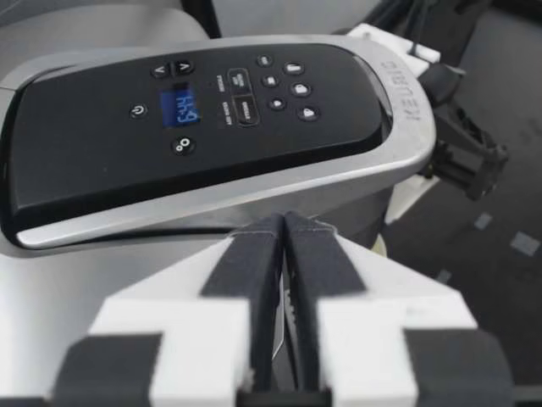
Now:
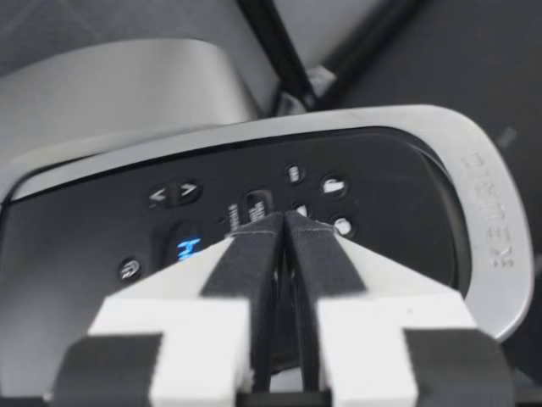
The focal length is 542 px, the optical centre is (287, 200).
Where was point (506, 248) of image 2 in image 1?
[415, 110]
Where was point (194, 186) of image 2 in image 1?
[188, 65]
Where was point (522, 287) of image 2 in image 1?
[428, 132]
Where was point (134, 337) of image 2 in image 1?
on the gripper
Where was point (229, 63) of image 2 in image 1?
[205, 33]
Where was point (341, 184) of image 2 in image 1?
[300, 66]
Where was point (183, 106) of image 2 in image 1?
[174, 41]
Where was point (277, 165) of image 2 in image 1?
[251, 55]
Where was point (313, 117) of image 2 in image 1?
[275, 36]
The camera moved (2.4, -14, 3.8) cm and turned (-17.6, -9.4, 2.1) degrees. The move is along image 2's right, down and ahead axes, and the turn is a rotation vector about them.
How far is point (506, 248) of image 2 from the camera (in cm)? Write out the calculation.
Same point in image 1: (415, 110)
Lens distortion: small
With the camera's turn undone = (415, 110) rotated by (17.6, 9.4, -2.1) degrees = (528, -96)
Disparity in y = -96 − 248 = -344 px
Pixels from centre = -96 − 200 = -296 px
Depth = (focal length × move down − pixels from centre × move ahead) ÷ disparity = (542 × (-14) − (-296) × 3.8) ÷ (-344) = (-7588 − (-1124.8)) ÷ (-344) = -6463.2 ÷ (-344) = 18.8 cm
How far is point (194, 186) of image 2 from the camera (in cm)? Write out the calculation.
Same point in image 1: (188, 65)
Lens distortion: small
With the camera's turn undone = (188, 65) rotated by (17.6, 9.4, -2.1) degrees = (263, -126)
Disparity in y = -126 − 186 = -312 px
Pixels from centre = -126 − 200 = -326 px
Depth = (focal length × move down − pixels from centre × move ahead) ÷ disparity = (542 × (-14) − (-326) × 3.8) ÷ (-312) = (-7588 − (-1238.8)) ÷ (-312) = -6349.2 ÷ (-312) = 20.3 cm
